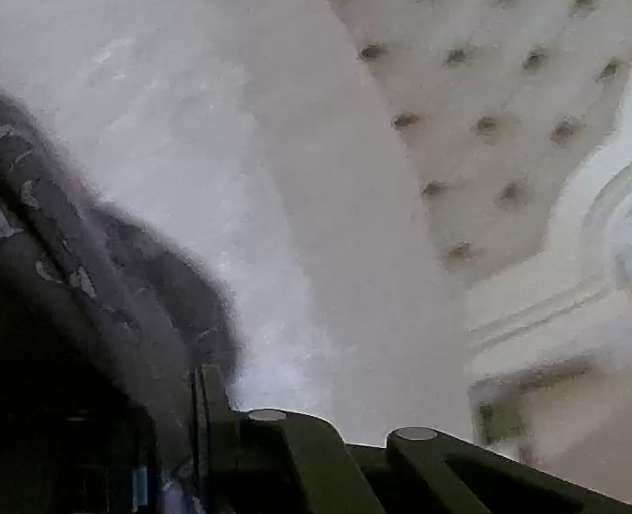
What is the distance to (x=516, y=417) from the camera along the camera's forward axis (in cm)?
160.0

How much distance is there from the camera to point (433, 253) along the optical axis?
1.289 metres

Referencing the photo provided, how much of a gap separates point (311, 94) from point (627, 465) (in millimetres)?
1325

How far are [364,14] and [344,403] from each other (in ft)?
2.767

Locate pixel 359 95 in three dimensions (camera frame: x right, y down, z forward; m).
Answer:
(0.081, -0.279, 1.181)

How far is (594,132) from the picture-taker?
1.340 meters

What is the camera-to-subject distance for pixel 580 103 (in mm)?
1321

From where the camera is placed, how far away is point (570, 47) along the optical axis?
127.8 cm

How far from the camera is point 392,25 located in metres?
1.288

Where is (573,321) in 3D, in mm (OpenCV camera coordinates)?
(602, 148, 1505)

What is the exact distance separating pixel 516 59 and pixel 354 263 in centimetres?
66.3

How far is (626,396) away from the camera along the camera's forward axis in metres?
1.564

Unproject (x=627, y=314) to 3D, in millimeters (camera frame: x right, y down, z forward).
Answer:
(744, 137, 1498)

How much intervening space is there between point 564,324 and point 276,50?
0.968 meters

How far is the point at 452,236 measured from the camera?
144.3 cm

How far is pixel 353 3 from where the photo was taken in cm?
127.5

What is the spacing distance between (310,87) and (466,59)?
468 mm

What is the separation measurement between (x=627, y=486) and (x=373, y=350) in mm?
1227
